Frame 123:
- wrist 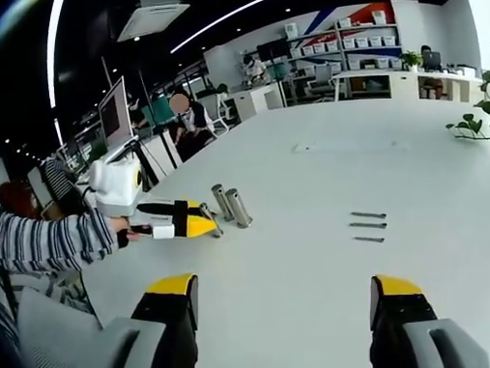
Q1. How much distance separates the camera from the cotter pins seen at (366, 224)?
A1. 0.242m

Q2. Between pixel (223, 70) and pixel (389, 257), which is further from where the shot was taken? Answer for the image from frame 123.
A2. pixel (223, 70)

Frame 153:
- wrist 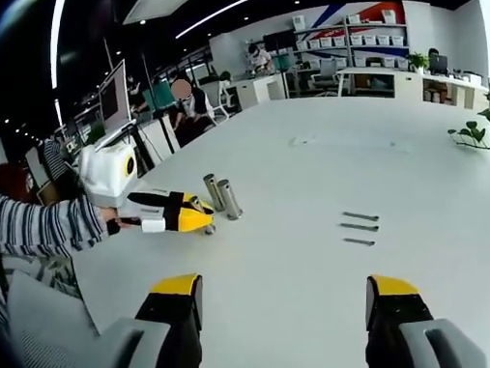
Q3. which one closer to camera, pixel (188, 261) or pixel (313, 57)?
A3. pixel (188, 261)

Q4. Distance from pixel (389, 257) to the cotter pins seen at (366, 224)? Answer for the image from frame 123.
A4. 0.065m

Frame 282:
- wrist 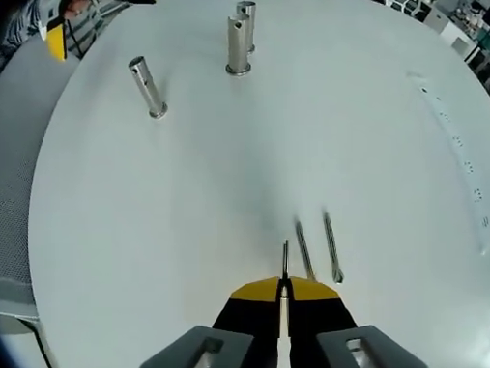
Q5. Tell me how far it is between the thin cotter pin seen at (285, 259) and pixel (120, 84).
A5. 0.268m

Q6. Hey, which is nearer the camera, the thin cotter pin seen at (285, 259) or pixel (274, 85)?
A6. the thin cotter pin seen at (285, 259)

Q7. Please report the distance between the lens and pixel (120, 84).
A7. 0.201m

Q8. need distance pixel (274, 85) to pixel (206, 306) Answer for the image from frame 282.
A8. 0.205m

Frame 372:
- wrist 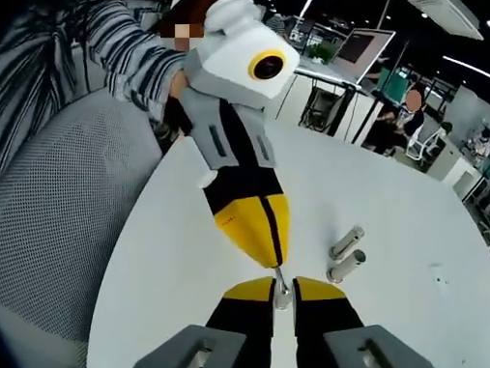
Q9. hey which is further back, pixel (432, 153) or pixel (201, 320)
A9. pixel (432, 153)

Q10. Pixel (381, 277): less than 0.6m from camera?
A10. yes

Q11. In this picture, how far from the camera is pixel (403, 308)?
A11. 0.211m

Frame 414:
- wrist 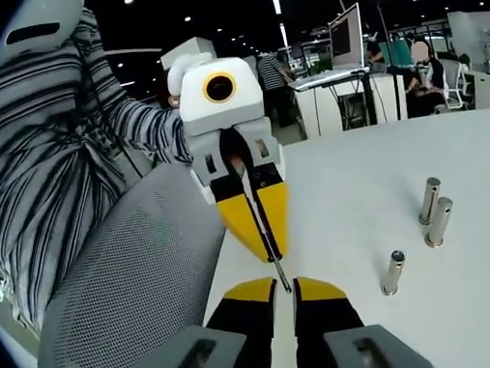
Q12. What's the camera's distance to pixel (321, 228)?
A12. 0.281m

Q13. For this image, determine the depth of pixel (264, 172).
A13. 0.151m

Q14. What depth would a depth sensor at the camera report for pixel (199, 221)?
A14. 0.358m

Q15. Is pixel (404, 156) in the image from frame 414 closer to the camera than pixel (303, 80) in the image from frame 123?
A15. yes

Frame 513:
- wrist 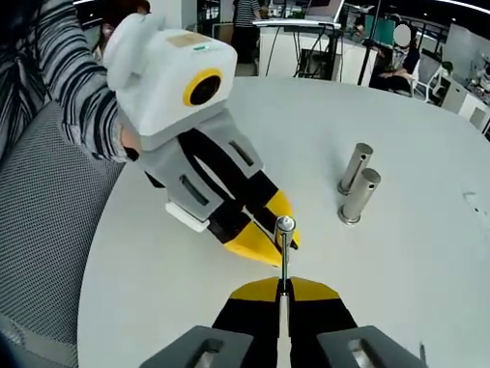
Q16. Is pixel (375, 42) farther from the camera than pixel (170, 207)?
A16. yes

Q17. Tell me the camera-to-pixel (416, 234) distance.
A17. 0.177m

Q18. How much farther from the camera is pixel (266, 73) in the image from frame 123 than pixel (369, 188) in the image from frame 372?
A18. 3.635m

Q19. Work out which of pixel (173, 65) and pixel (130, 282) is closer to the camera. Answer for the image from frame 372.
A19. pixel (173, 65)

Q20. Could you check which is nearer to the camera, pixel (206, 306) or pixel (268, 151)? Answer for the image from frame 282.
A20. pixel (206, 306)

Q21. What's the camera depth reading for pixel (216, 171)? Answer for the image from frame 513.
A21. 0.169m

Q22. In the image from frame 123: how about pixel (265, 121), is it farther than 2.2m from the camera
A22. no

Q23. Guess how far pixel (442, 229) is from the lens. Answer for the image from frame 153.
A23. 0.174m

